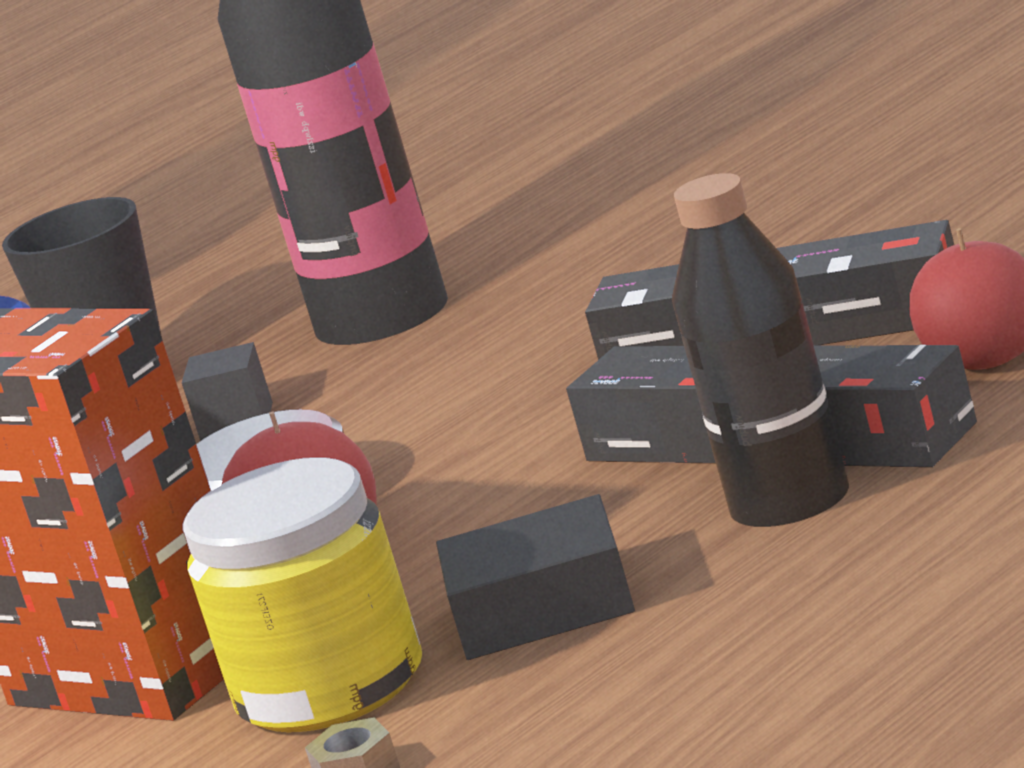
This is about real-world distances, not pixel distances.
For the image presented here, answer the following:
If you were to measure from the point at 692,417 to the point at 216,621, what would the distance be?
0.892ft

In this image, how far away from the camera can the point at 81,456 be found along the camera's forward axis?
162.4 centimetres

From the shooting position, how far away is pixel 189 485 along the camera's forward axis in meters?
1.677

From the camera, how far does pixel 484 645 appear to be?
1.646 meters

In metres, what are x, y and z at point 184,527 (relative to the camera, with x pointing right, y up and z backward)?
(-0.140, -0.062, -1.624)

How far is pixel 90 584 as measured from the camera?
166.0cm

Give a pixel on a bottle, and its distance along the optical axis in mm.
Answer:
(753, 362), 1660 mm

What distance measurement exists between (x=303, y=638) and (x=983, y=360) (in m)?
0.371

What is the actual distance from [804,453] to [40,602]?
0.346m

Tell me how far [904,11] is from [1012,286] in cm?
60.0

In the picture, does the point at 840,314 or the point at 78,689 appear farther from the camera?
the point at 840,314

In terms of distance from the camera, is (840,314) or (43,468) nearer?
(43,468)

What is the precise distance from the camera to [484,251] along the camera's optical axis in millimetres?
2132

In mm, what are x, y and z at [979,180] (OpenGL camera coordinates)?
(250, 109, -2025)

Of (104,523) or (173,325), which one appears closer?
(104,523)

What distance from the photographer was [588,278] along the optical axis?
6.716ft

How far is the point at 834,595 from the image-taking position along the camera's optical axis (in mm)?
1611

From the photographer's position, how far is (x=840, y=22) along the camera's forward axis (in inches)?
92.34
